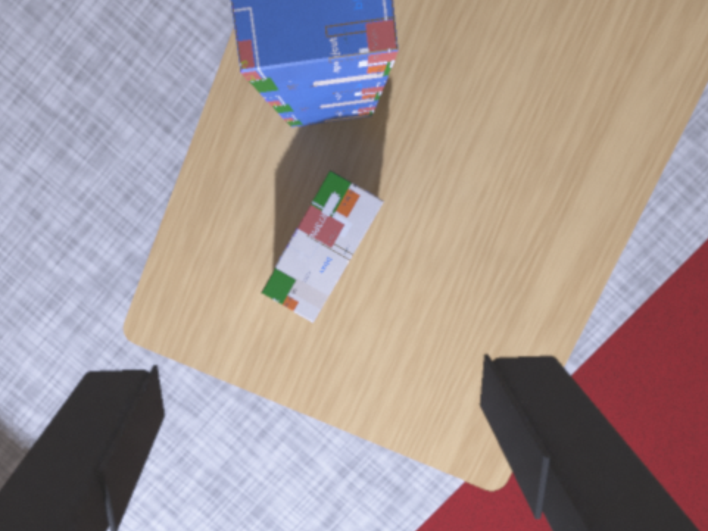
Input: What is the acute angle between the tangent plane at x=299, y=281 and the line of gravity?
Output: 90°.
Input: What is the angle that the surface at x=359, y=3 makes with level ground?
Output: 0°.
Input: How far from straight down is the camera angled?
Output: 9°.
